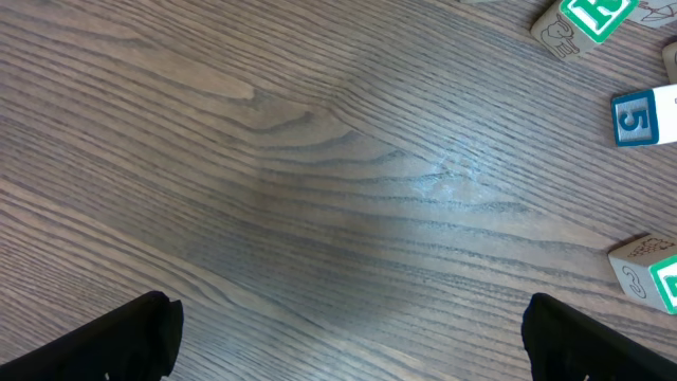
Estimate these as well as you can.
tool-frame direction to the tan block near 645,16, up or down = up
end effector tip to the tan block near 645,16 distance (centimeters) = 24
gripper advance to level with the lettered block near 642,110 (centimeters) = 11
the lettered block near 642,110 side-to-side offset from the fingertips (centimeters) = right by 16
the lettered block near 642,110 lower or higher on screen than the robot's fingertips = higher
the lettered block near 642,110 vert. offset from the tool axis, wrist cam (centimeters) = up by 3
